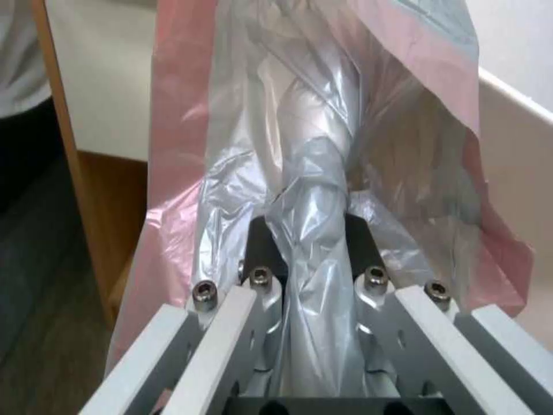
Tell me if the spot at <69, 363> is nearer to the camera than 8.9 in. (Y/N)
N
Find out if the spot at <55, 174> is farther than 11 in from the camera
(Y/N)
Y
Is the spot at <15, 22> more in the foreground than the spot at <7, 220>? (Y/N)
Y
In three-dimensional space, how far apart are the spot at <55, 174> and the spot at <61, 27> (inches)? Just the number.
10.9
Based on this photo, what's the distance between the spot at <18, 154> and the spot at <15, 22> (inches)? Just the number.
5.1
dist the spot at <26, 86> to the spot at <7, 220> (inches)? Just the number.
6.3
